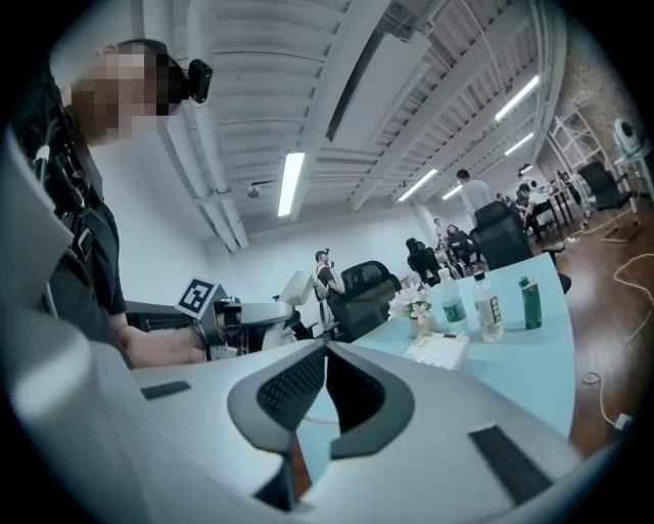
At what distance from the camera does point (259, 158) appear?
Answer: 1.90m
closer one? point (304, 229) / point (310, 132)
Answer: point (310, 132)
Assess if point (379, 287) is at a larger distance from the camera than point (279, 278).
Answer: no
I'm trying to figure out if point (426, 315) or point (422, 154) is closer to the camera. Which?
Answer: point (426, 315)
